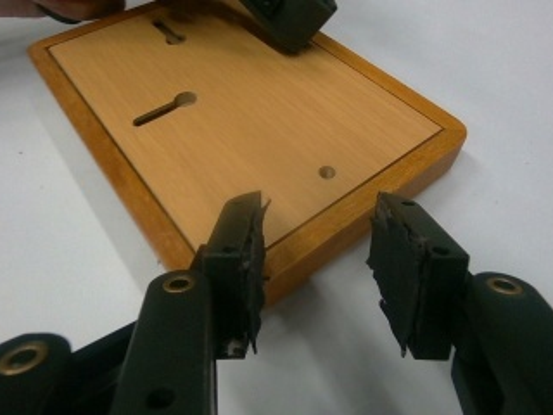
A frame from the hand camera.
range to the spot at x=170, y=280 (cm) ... 7
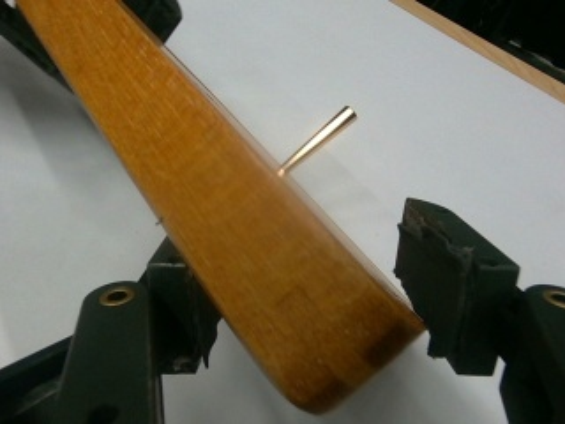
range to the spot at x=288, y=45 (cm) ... 30
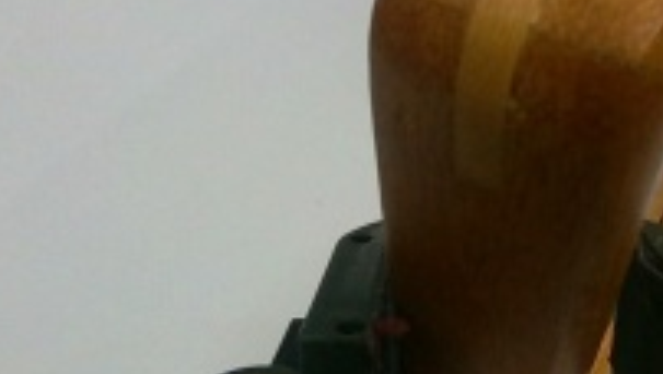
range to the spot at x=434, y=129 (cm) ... 7
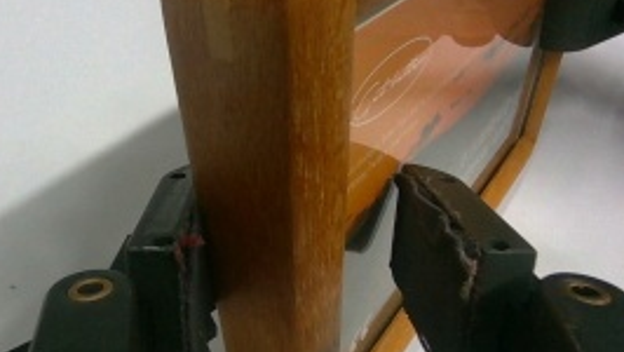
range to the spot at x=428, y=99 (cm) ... 10
